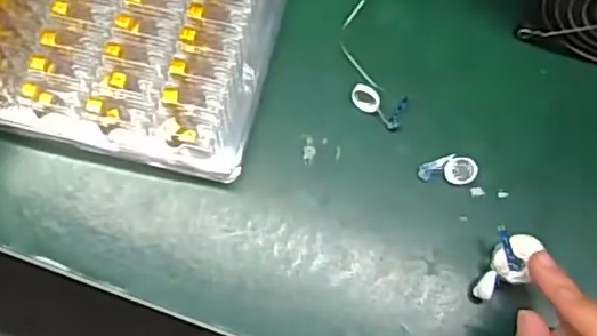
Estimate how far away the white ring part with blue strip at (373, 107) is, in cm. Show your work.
Edge pixels: (349, 96), (403, 114)
Physical size ≈ 3.4 cm
Size in pixels = sqrt((403 - 349)^2 + (114 - 96)^2) = 57 px
Focal length ≈ 650 px
Depth = focal length * physical size / size in pixels = 650 * 3.4 / 57 = 38.8 cm
